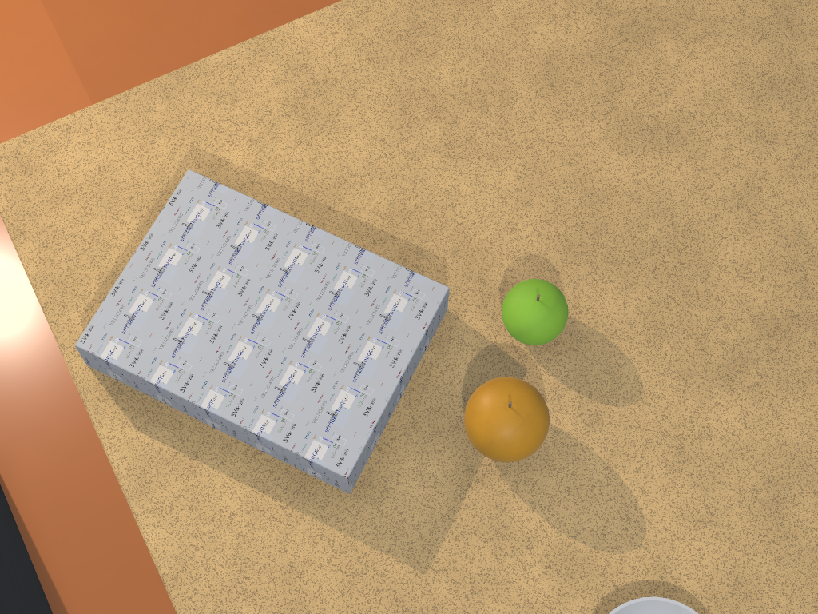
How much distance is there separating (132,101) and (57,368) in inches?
27.11

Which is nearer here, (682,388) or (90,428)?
(682,388)

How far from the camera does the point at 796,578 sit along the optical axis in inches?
46.78

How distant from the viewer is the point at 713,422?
1.247 meters

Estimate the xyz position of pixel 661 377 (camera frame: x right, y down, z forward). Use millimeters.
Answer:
(246, 69, 1265)

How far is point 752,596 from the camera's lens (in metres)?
1.181

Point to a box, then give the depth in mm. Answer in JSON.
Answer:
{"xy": [266, 328], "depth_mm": 1225}

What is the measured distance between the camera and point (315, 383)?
1203mm

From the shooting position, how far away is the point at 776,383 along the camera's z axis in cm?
126.4

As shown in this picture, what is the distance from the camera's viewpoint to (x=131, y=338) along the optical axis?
1.220 metres

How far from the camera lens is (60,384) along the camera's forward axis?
1.944 metres

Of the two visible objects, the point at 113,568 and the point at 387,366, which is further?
the point at 113,568

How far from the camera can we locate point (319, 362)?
1.212 meters

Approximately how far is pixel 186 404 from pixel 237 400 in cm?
5.2

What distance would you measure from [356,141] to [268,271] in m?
0.202

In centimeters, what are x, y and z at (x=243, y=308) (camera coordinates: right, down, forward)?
(-15.8, 0.2, 123.3)

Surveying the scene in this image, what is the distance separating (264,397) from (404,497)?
162mm

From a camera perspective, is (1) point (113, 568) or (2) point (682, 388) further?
(1) point (113, 568)
